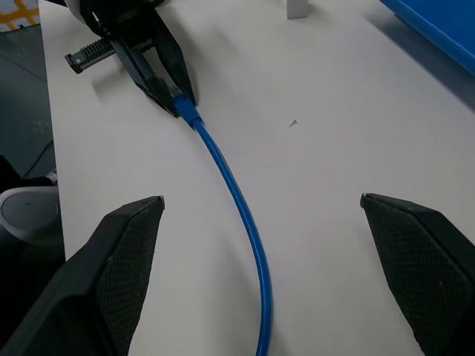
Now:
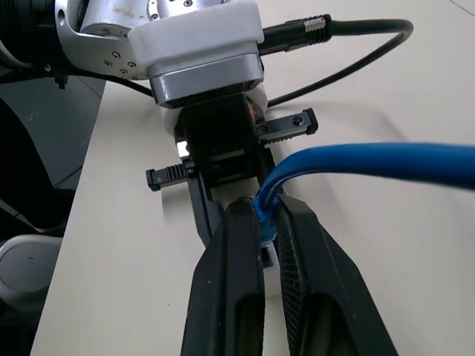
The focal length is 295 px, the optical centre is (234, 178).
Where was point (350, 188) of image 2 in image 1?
[247, 46]
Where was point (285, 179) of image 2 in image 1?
on the gripper
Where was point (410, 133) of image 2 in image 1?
out of view
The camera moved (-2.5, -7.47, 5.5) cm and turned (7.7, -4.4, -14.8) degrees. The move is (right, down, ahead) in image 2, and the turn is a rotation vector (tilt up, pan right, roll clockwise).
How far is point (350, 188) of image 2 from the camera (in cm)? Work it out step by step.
In image 1: (247, 46)
Lens distortion: small
Corrected for the turn = (247, 46) rotated by (-7.7, 4.4, 14.8) degrees = (296, 100)
Disparity in y = 100 - 188 = -88 px
Pixels from centre = 100 - 178 = -78 px
Depth = (focal length × move down - pixels from centre × move ahead) / disparity = (295 × (-7.47) - (-78) × 5.5) / (-88) = (-2203.65 - (-429)) / (-88) = -1774.65 / (-88) = 20.2 cm
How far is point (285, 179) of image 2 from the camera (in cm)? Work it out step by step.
In image 1: it moves with the camera, so can't triangulate
Depth ≈ 7.1 cm
